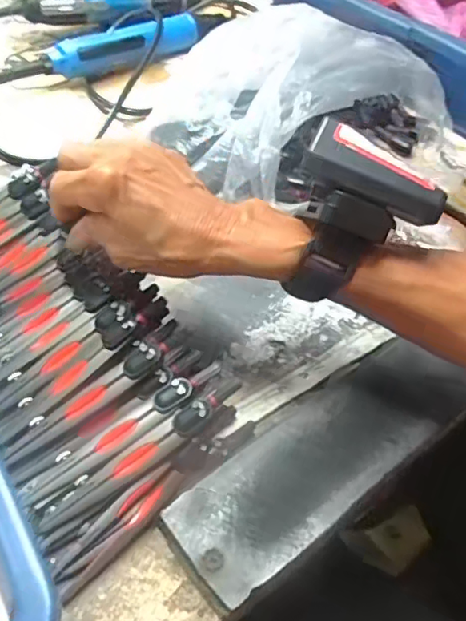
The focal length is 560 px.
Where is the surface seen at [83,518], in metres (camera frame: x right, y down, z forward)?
(-0.077, 0.107, 0.284)

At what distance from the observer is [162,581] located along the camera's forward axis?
0.28 m

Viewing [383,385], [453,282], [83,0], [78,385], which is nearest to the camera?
[453,282]

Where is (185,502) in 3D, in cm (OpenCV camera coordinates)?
(-2.5, 10.1, 29.7)

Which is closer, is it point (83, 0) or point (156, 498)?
point (156, 498)

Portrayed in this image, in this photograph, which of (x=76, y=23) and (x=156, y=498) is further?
(x=76, y=23)

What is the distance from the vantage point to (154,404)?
30.6cm

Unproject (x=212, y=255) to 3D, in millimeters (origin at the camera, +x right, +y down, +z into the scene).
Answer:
(-11, -29, 292)

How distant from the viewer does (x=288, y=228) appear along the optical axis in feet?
0.97

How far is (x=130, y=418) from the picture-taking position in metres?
0.30

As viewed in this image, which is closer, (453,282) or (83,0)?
(453,282)

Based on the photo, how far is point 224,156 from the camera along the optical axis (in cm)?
43.1

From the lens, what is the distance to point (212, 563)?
0.913 ft

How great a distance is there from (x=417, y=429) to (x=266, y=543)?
0.11 metres

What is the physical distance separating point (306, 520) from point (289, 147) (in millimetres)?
301

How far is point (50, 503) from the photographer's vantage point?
0.29 metres

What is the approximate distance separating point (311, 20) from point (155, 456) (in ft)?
1.34

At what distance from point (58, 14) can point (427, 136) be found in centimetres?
40.6

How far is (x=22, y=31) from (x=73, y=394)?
497mm

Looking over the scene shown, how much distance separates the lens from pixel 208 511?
11.60 inches

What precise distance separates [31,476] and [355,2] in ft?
1.62

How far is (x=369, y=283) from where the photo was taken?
0.29 metres

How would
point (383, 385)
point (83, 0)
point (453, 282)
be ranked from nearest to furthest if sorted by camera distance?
point (453, 282) < point (383, 385) < point (83, 0)
